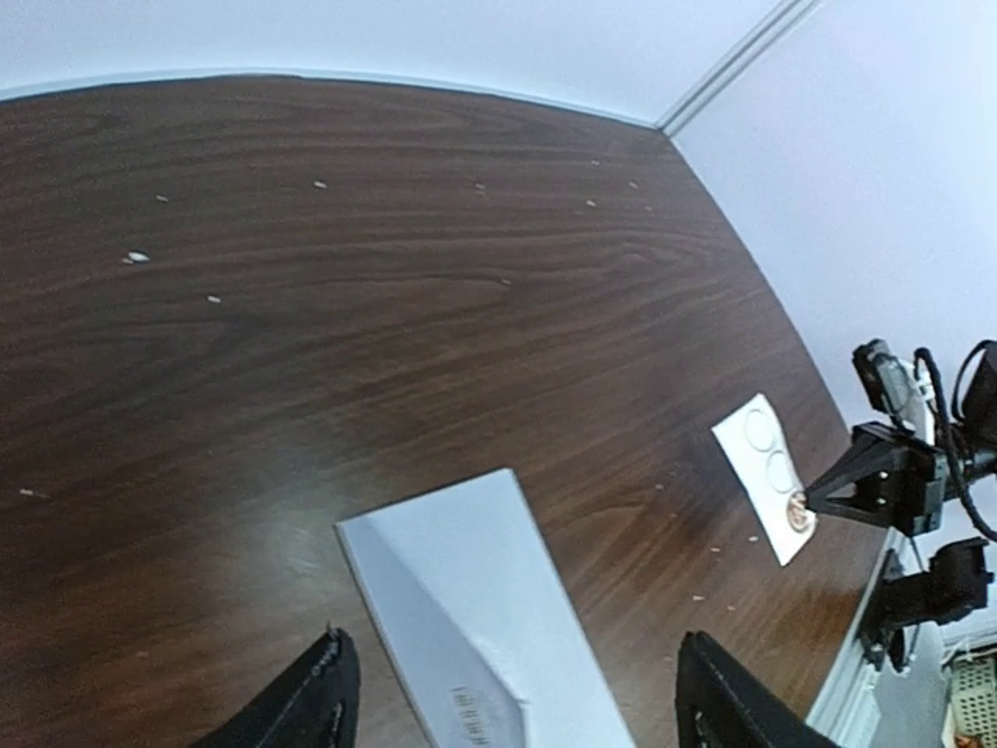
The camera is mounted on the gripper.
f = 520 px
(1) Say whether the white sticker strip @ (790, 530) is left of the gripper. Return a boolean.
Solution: False
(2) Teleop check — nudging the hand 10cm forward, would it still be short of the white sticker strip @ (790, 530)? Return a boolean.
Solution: True
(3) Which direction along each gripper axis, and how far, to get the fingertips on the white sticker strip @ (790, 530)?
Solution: 20.4cm right, 15.0cm down, 21.0cm forward
